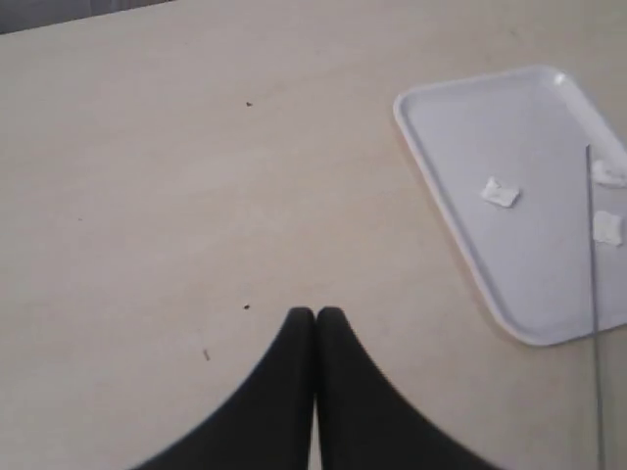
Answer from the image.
As far as I can tell, the spot at pixel (x=37, y=314) is 0.341 m from the camera.
Looking through the camera, the spot at pixel (x=270, y=186) is about 0.420 m away.
The Euclidean distance from the spot at pixel (x=170, y=150) to the spot at pixel (x=376, y=423) measures 0.398 m.
